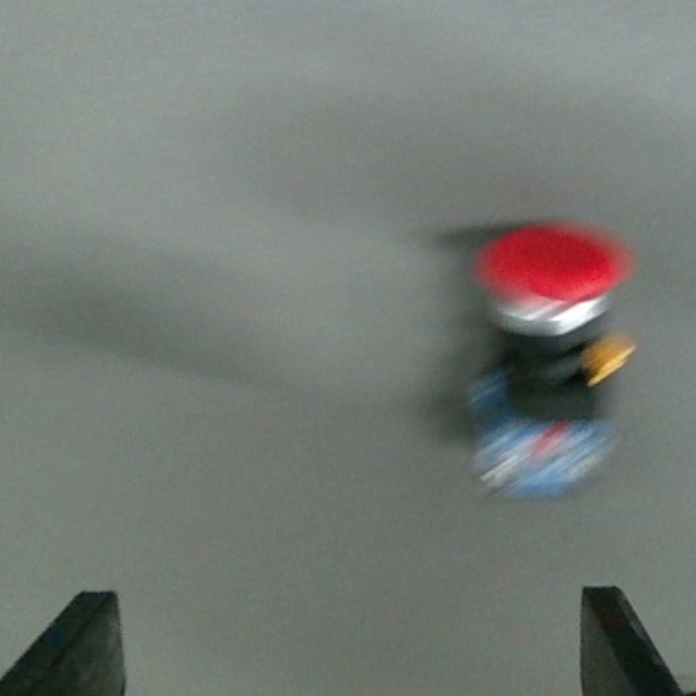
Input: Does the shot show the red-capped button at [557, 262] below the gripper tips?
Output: No
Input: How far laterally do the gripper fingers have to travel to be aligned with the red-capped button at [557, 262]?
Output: Right 2.1 in
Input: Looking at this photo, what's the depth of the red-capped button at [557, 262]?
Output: 8.8 in
